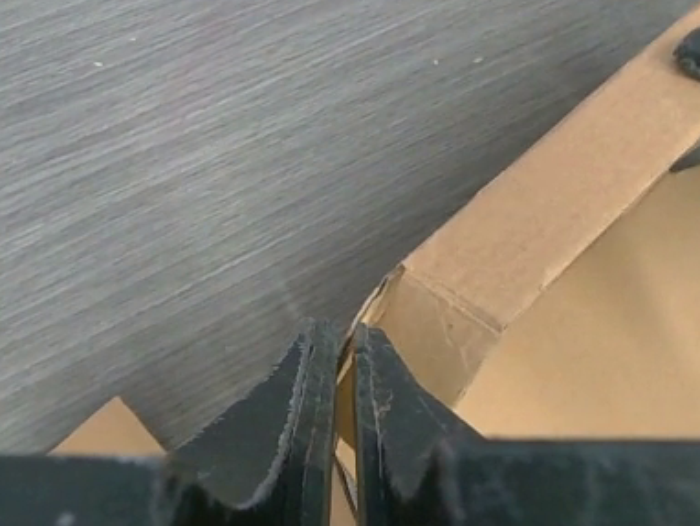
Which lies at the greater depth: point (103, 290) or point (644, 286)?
point (644, 286)

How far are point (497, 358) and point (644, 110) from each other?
16.5 cm

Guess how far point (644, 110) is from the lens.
17.4 cm

